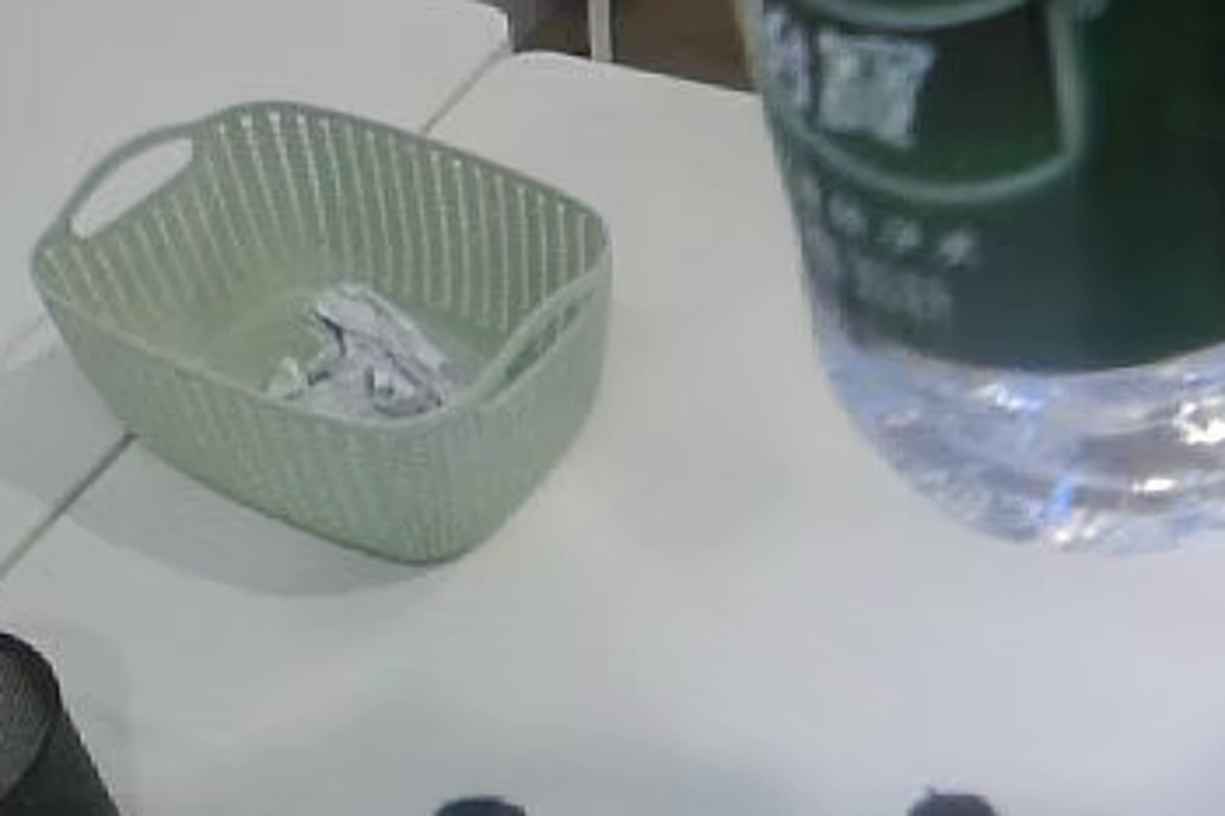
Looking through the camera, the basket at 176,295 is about 73 cm away.
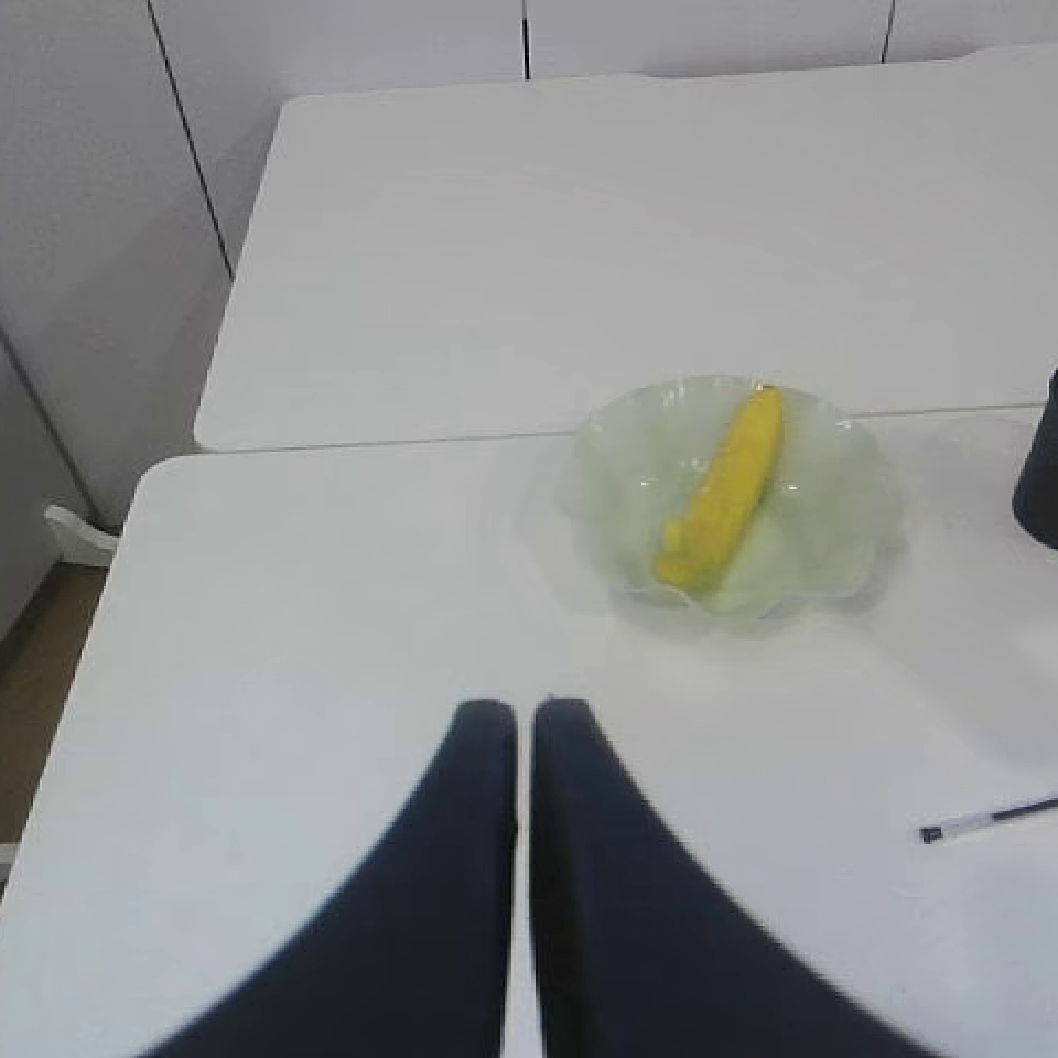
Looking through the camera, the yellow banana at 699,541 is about 67 cm away.
